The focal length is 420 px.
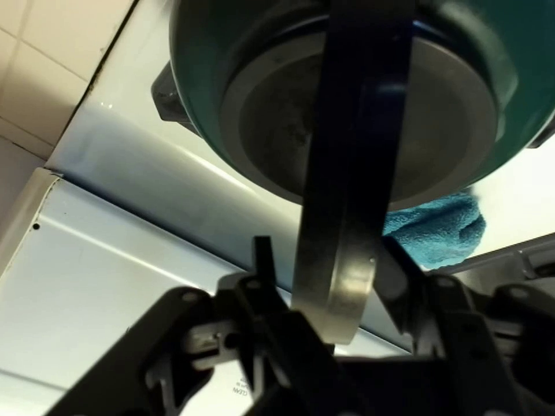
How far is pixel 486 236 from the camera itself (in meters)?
0.464

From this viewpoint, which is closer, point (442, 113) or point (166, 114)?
point (442, 113)

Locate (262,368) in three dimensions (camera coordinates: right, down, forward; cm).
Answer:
(-0.4, 3.9, 10.4)

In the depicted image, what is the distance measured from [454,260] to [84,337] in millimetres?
343

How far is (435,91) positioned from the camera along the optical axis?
7.07 inches

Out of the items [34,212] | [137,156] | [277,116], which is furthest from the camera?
[137,156]

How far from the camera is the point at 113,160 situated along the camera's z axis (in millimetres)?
398

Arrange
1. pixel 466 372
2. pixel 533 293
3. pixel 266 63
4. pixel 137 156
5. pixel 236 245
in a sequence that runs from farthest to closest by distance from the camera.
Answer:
pixel 236 245 > pixel 137 156 > pixel 266 63 > pixel 533 293 > pixel 466 372

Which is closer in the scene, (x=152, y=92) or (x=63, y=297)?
(x=63, y=297)

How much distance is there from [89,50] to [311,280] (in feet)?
0.971

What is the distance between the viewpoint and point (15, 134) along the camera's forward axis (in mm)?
426

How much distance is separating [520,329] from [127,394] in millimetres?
101

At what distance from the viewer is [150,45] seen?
0.325 meters

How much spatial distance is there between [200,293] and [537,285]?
463 millimetres

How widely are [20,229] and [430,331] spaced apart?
0.296m

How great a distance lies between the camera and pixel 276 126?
203 millimetres

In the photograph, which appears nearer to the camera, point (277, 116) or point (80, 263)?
point (277, 116)

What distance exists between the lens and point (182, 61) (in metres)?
0.208

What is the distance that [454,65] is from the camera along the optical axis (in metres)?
0.169

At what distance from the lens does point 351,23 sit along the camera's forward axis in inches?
4.85

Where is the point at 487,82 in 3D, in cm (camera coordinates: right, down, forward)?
(8.3, -5.0, 17.5)

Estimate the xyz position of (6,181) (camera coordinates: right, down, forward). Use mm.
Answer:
(-277, -28, 417)

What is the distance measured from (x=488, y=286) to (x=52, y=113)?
1.720ft
